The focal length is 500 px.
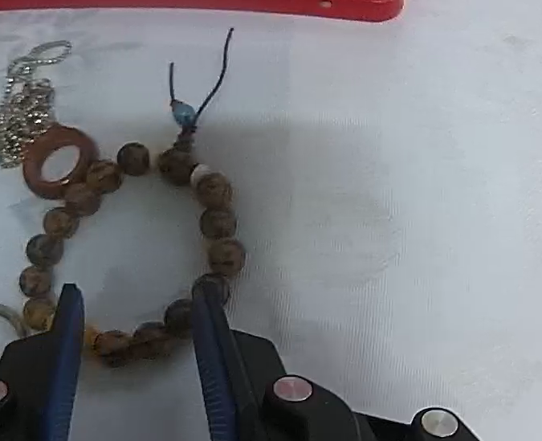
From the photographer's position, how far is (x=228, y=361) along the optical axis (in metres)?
0.09

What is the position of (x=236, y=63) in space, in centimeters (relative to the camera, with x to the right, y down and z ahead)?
(-1.2, -6.1, 18.5)

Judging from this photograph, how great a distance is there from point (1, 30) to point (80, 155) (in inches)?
4.07

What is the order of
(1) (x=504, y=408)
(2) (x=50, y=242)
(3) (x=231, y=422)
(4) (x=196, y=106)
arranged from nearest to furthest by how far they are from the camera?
(3) (x=231, y=422)
(1) (x=504, y=408)
(2) (x=50, y=242)
(4) (x=196, y=106)

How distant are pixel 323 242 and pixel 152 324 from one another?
0.188 feet

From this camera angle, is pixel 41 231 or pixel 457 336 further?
pixel 41 231

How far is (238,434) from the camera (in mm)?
77

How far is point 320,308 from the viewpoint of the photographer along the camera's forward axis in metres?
0.14

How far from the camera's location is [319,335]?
0.14 m

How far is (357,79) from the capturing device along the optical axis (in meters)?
0.18

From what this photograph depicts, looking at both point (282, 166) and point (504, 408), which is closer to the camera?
point (504, 408)

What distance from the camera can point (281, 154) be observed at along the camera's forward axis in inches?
6.58

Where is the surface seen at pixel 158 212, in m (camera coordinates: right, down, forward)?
(-0.037, -0.003, 0.161)

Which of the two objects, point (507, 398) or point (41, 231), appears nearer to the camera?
point (507, 398)

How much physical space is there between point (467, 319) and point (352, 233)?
0.05 m

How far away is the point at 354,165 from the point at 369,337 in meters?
0.06

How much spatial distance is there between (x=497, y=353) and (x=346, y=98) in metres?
0.10

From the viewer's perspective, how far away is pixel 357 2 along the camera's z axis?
7.12 inches

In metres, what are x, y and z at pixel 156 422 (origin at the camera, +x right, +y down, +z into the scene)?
(-0.030, 0.059, 0.133)

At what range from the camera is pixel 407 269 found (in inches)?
5.83

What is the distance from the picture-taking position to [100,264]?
15.4 cm

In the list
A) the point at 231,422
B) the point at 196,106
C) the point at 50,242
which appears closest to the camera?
the point at 231,422

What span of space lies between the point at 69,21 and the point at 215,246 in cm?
13.7
